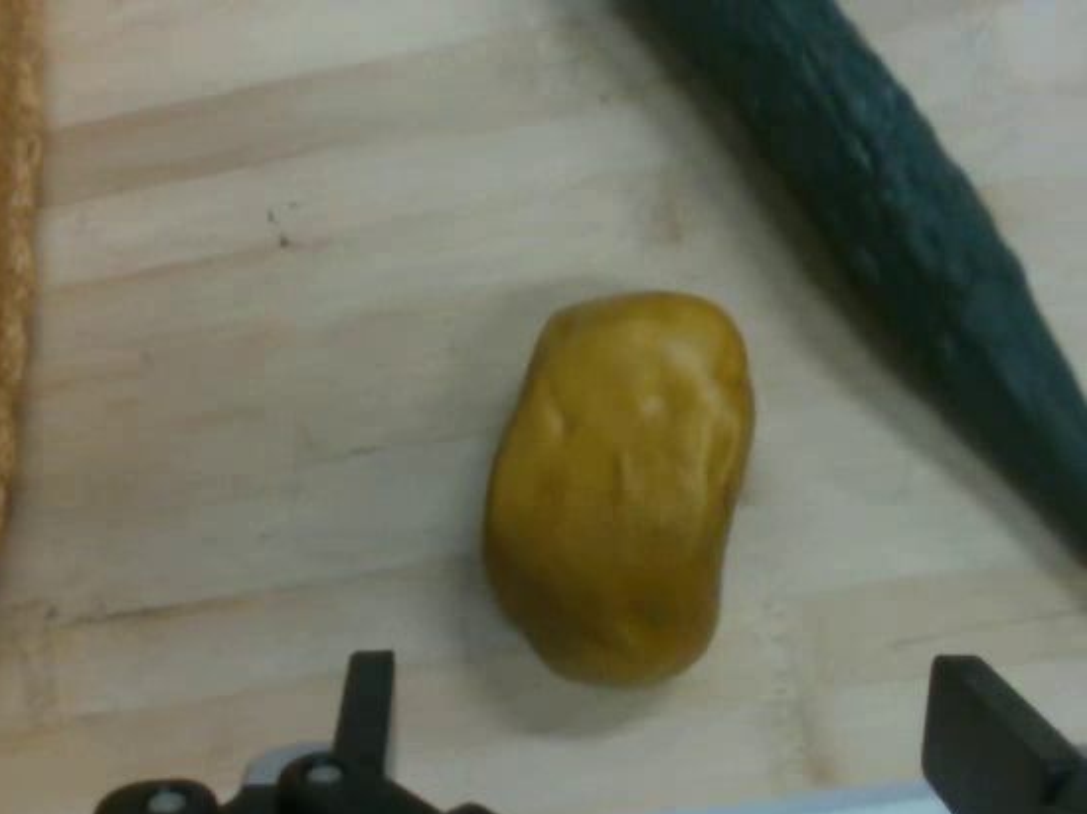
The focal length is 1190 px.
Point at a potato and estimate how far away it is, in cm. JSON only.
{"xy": [621, 483], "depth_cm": 25.5}
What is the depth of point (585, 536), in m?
0.256
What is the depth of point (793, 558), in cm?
29.7
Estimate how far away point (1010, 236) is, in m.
0.304
